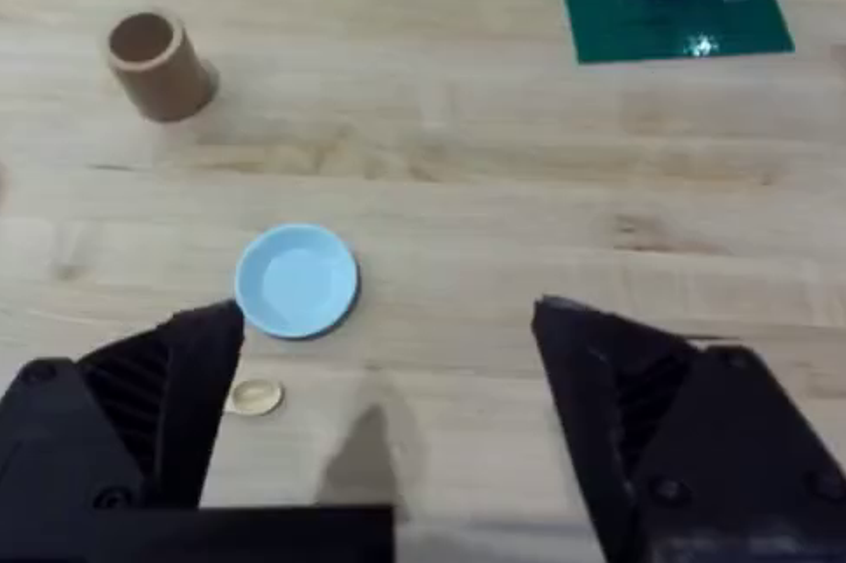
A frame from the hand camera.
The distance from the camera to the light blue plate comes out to 41.9 cm.
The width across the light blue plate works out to 7.8 cm.
